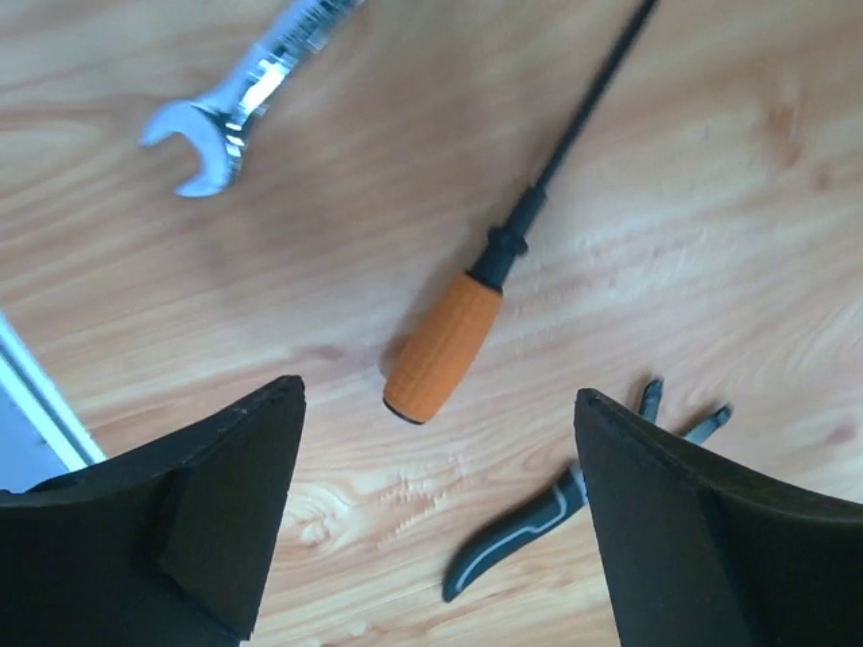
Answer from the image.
Would the gripper fingertips undershoot the shiny steel wrench located at (217,120) given a forward move of 0.23 meters?
(1) Yes
(2) No
Answer: (2) No
In the wrist camera image, does the shiny steel wrench located at (217,120) need to be moved right or left to be at the orange-handled screwdriver located at (441,349)?
(1) left
(2) right
Answer: (2) right
Regarding the picture, is the shiny steel wrench located at (217,120) down or up from the orange-handled screwdriver located at (441,349)?
(1) down
(2) up
Answer: (2) up
